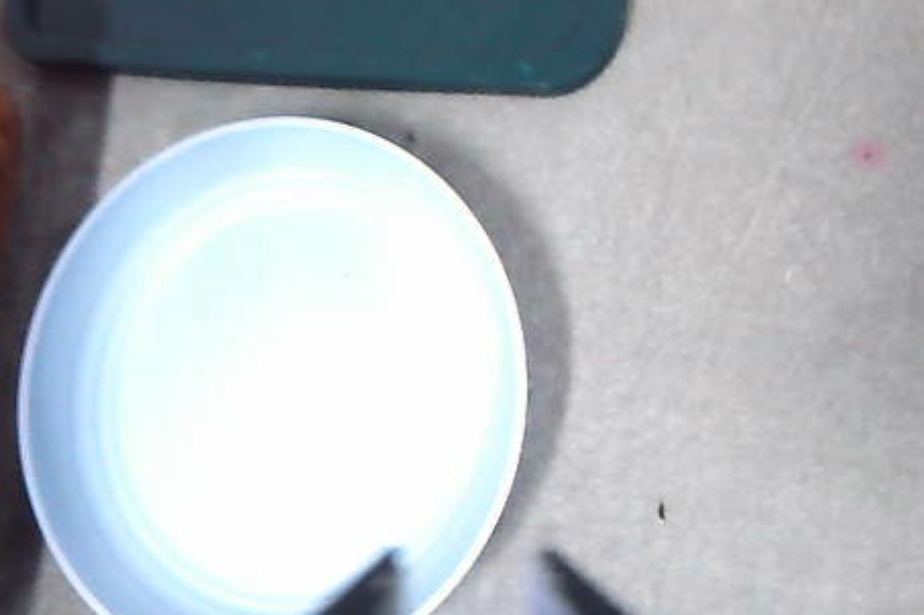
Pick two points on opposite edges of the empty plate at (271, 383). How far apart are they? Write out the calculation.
Physical size ≈ 18.4 cm
Edge pixels: (21, 455), (519, 324)
Size in the image = √((519 − 21)² + (455 − 324)²) = 515 px
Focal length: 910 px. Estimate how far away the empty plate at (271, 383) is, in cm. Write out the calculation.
Depth = focal length × physical size ÷ size in the image = 910 × 18.4 ÷ 515 = 32.5 cm
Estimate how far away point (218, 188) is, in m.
0.35
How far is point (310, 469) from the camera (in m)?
0.34
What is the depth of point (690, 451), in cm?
30.4
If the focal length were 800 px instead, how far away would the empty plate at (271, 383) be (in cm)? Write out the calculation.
Depth = focal length × physical size ÷ size in the image = 800 × 18.4 ÷ 515 = 28.6 cm
